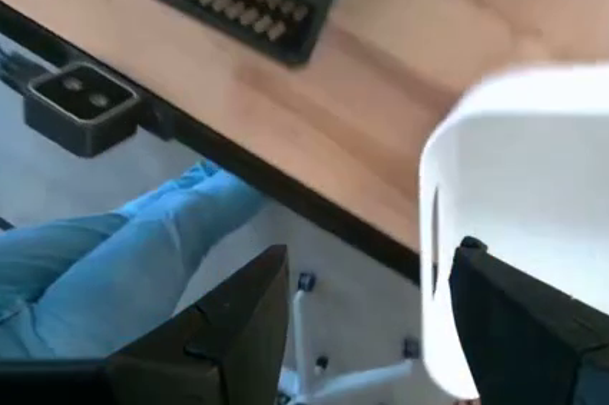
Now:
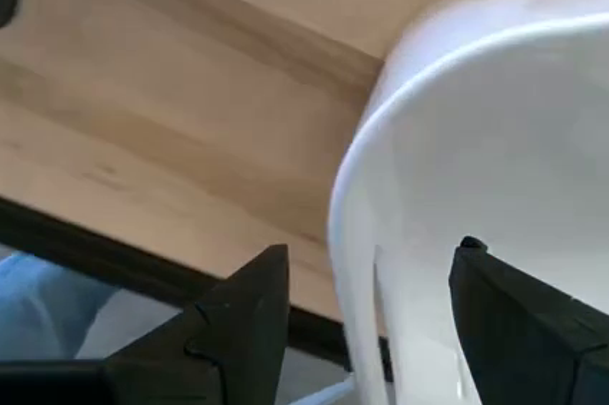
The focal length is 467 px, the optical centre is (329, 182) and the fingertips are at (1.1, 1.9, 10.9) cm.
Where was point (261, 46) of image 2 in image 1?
[394, 76]
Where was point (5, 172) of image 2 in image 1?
[238, 127]
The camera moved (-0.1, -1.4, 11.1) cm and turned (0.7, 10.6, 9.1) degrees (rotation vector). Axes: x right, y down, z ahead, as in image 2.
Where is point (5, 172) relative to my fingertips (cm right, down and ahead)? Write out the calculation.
Match in image 1: (238, 127)
Lens distortion: small
With the camera's turn undone = (238, 127) rotated by (-0.7, -10.6, -9.1) degrees = (137, 153)
Parallax in x = 137 - 5 = 132 px
Pixels from centre = 137 - 329 = -192 px
Depth = (focal length * move right - pixels from centre * move ahead) / parallax = (467 * (-0.1) - (-192) * 11.1) / 132 = (-46.7 - (-2131.2)) / 132 = 2084.5 / 132 = 15.8 cm
Right of the camera: about -11.1 cm
Down from the camera: about -0.4 cm
From the fingertips = (right, down, depth) - fingertips = (-11.1, -0.4, 15.8) - (1.1, 1.9, 10.9) = (-12.2, -2.3, 4.9) cm
If I closed now, would that point be between the fingertips? no
